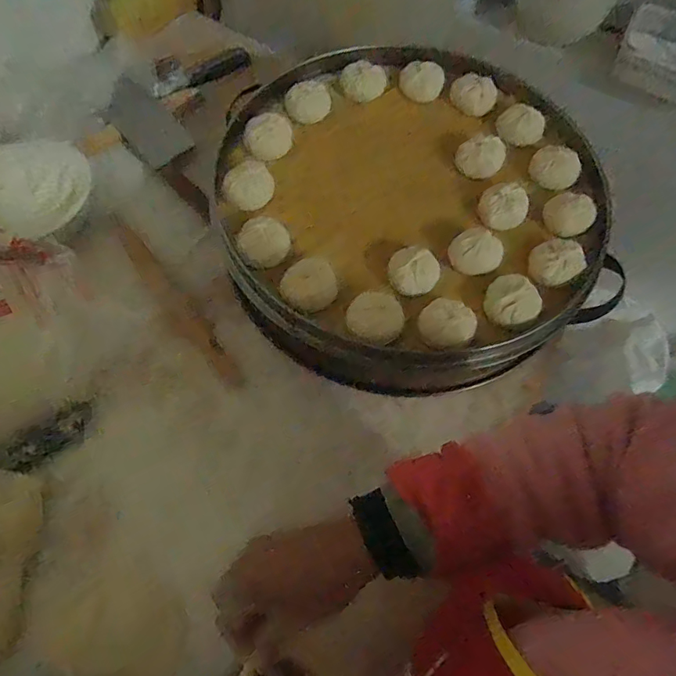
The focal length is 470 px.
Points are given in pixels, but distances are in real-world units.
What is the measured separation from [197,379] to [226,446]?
90mm

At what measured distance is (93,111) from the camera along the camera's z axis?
2.446 feet

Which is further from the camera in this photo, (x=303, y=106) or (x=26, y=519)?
(x=303, y=106)

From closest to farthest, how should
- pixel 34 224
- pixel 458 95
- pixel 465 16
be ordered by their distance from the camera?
pixel 34 224 → pixel 458 95 → pixel 465 16

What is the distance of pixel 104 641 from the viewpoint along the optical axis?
466 millimetres

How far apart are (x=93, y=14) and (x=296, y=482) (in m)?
0.778

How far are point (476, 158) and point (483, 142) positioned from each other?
27mm

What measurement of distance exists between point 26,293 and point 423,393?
48.0 centimetres

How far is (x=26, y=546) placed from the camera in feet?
1.573

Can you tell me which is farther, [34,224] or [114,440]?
[34,224]

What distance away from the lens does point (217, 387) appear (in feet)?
1.937

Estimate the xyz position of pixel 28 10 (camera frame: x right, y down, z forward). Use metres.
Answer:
(-0.459, -0.485, 0.703)

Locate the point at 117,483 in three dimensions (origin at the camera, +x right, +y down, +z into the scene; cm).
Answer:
(-24.7, 16.3, 53.1)

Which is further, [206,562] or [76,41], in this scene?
[76,41]

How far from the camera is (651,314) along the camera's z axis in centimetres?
104.6

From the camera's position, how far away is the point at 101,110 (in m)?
0.748

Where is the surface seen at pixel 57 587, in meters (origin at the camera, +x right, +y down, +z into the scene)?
(-0.281, 0.249, 0.474)

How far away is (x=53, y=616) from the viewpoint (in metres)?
0.462

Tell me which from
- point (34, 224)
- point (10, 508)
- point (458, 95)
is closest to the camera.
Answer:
point (10, 508)

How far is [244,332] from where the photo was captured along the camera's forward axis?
23.85 inches

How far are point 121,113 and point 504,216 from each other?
0.612 meters

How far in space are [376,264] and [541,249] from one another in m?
0.191

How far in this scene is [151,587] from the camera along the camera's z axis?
50.1 centimetres
